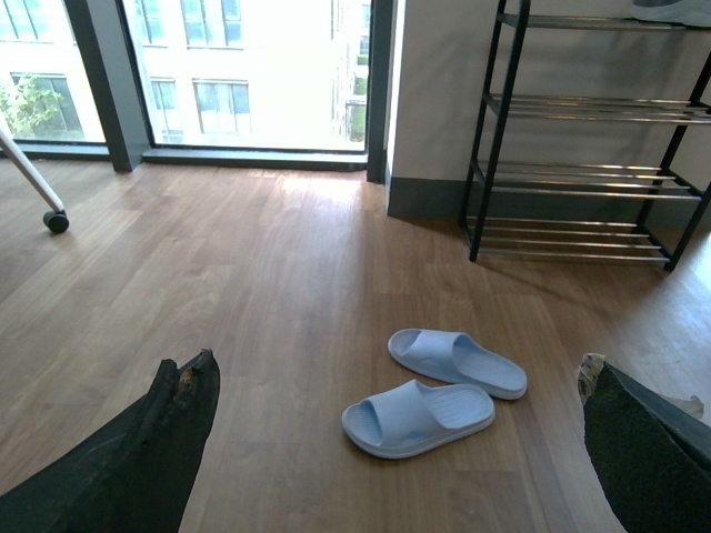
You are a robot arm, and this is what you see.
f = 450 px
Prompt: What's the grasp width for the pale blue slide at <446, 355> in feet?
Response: Just about 0.3 ft.

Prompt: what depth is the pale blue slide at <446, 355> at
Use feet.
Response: Around 2.4 ft.

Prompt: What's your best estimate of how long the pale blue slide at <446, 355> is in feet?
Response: That's around 0.8 ft.

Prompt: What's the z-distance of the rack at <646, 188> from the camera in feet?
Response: The depth is 3.9 ft.

